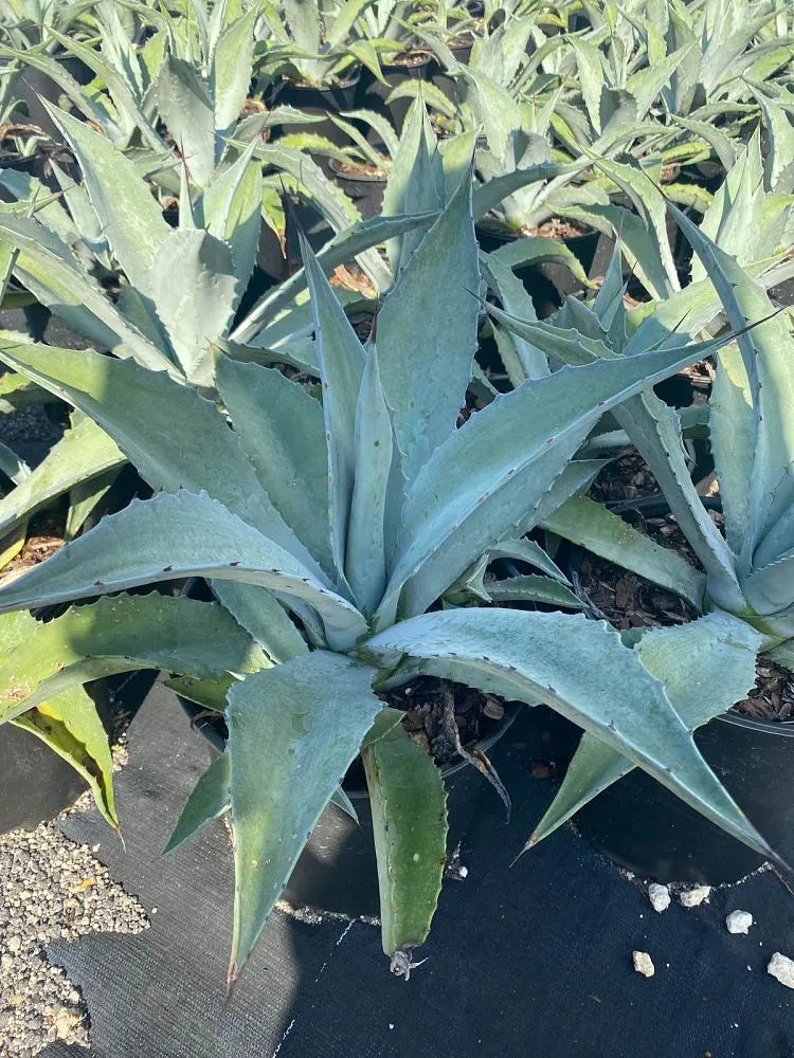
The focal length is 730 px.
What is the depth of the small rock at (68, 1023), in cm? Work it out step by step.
Opposite edges: (67, 1008), (67, 1044)
Real span ~ 5.0 cm
Span in pixels = 1044 - 1008 = 36 px
Depth = focal length * real span / span in pixels = 730 * 5.0 / 36 = 101.4 cm
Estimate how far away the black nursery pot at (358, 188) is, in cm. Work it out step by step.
Opposite edges: (333, 178), (386, 179)
Real span ~ 16.5 cm
Span in pixels = sqrt((386 - 333)**2 + (179 - 178)**2) = 53 px
Depth = focal length * real span / span in pixels = 730 * 16.5 / 53 = 227.3 cm
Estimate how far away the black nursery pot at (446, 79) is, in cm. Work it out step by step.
Opposite edges: (462, 44), (451, 101)
Real span ~ 25.3 cm
Span in pixels = sqrt((462 - 451)**2 + (101 - 44)**2) = 58 px
Depth = focal length * real span / span in pixels = 730 * 25.3 / 58 = 318.4 cm
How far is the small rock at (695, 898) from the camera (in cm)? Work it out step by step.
Opposite edges: (679, 902), (711, 890)
Real span ~ 5.3 cm
Span in pixels = sqrt((711 - 679)**2 + (902 - 890)**2) = 34 px
Depth = focal length * real span / span in pixels = 730 * 5.3 / 34 = 113.8 cm
